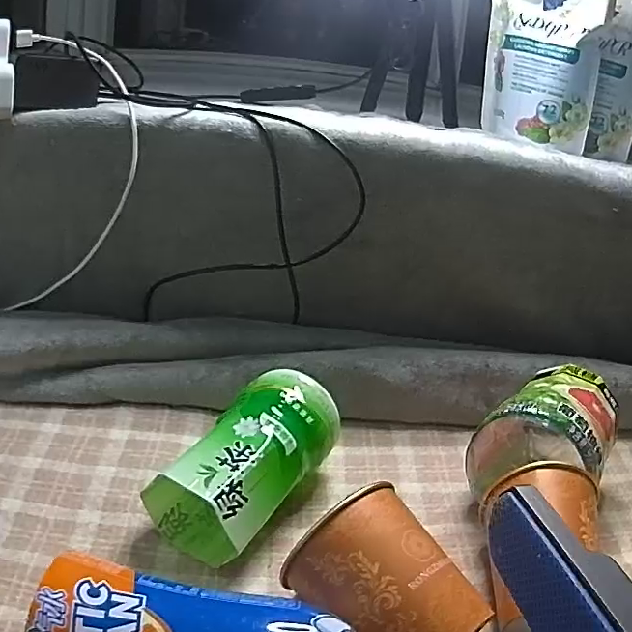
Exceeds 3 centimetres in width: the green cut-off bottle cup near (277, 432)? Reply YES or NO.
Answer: YES
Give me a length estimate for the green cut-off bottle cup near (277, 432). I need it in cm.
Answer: 12 centimetres
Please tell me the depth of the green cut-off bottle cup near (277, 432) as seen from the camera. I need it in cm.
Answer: 31 centimetres
